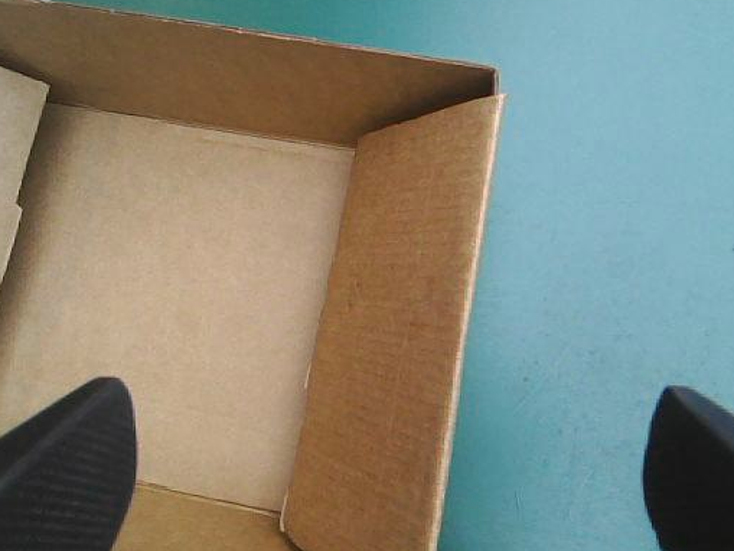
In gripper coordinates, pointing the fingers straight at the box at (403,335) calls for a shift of 0.2 in to the right and 2.0 in down.
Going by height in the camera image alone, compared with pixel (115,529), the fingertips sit higher.
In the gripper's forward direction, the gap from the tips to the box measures 5.1 in.
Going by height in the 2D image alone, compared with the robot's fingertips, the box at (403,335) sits higher.
